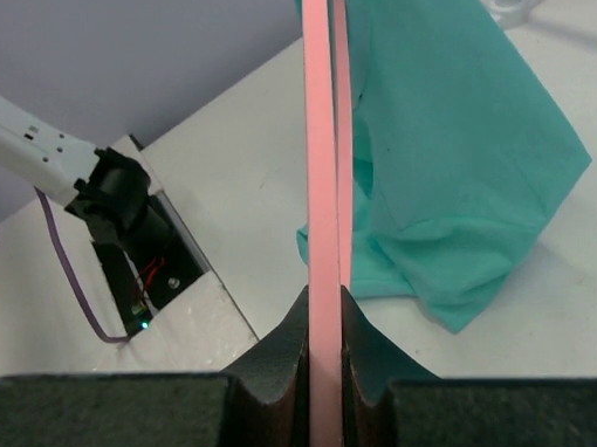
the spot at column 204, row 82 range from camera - 33.6 in
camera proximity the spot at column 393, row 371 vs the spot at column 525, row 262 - The spot at column 393, row 371
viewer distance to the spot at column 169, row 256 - 23.7 in
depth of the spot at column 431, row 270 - 15.4 in
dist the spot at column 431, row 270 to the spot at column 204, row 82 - 24.5 in
